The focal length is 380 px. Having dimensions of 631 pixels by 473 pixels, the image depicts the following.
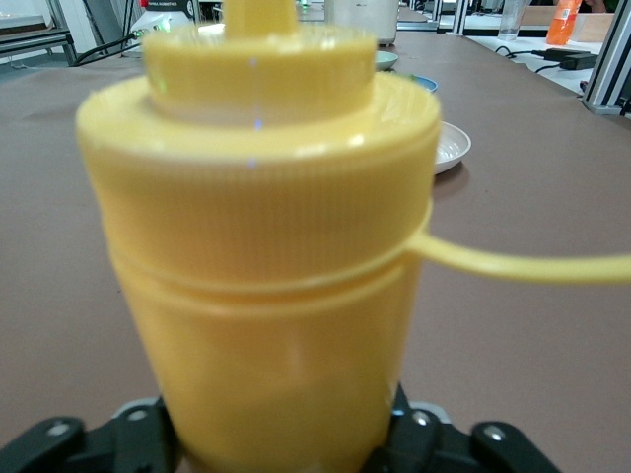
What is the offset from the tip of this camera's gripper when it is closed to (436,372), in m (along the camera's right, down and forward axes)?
(0.076, 0.015, 0.046)

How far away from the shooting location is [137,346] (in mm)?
228

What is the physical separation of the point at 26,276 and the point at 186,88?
1.025 feet

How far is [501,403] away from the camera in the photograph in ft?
0.64

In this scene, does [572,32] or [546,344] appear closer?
[546,344]

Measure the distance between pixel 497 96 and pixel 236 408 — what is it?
2.632 ft

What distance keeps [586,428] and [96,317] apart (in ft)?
0.93

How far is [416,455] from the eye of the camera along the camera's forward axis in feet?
0.31

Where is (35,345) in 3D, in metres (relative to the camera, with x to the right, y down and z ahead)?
(-0.171, 0.065, 0.229)

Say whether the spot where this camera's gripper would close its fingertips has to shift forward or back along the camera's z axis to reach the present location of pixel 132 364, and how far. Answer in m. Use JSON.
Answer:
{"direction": "forward", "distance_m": 0.053}

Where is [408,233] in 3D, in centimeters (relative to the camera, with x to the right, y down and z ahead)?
(1.5, -0.1, 6.2)

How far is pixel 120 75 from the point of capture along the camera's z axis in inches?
34.71

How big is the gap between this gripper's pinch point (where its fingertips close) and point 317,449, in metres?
0.08

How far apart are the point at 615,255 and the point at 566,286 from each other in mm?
67

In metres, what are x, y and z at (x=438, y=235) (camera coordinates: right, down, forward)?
(0.102, -0.003, 0.324)

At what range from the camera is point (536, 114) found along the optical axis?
0.62m

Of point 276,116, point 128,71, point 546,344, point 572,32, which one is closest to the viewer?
point 276,116

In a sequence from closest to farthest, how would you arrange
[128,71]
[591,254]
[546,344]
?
[546,344] < [591,254] < [128,71]

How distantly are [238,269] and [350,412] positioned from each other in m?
0.04

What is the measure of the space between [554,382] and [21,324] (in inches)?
12.65

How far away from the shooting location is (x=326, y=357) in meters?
0.06

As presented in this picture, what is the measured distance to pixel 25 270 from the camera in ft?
0.95

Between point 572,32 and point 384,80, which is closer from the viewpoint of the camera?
point 384,80

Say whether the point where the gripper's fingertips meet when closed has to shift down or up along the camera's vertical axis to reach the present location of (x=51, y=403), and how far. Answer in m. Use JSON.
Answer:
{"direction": "down", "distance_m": 0.026}

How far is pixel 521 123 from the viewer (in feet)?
1.90

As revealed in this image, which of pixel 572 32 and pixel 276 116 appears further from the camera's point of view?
pixel 572 32

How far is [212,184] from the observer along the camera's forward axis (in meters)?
0.05
